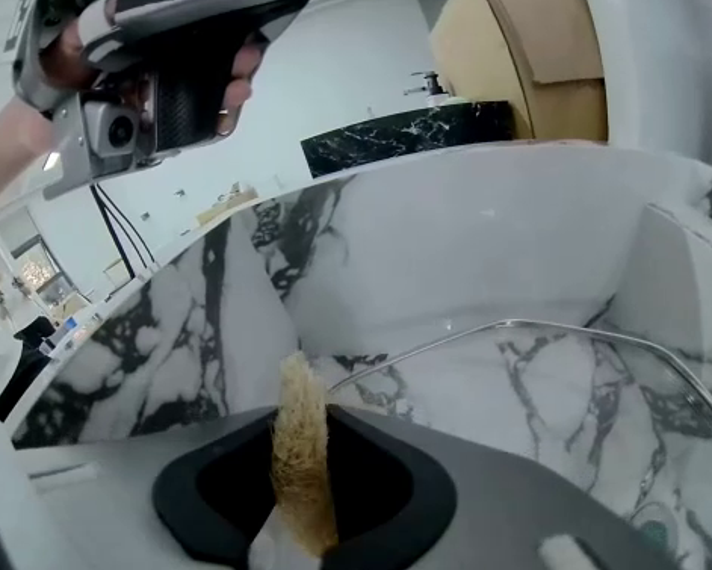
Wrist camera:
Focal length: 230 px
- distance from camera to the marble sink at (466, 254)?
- That's 6.1 inches.
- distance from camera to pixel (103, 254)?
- That's 86.2 inches.
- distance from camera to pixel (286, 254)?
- That's 6.3 inches.
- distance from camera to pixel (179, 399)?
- That's 2.9 inches.
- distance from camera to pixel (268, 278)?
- That's 6.8 inches.
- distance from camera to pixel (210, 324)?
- That's 4.1 inches.
